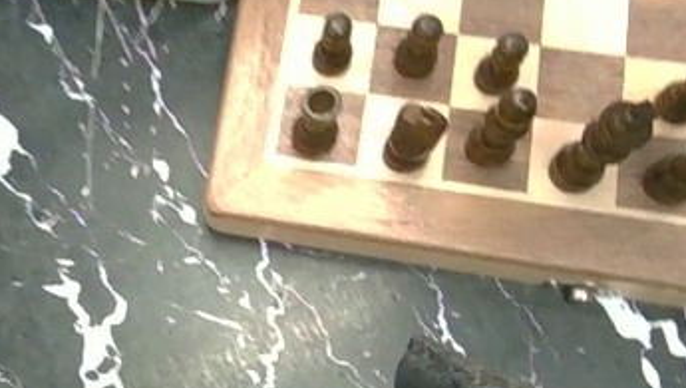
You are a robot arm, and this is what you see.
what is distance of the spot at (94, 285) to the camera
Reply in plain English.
It's roughly 12.9 inches from the lens.

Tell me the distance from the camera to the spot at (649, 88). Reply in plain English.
About 13.8 inches.

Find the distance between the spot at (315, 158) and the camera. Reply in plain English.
About 12.9 inches from the camera.

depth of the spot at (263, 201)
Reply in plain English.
12.6 inches.

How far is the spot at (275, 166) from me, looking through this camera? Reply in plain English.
Close to 12.8 inches.

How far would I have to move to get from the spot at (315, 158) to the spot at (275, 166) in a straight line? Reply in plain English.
I'd say 0.6 inches.

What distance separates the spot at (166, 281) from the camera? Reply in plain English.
About 13.0 inches.

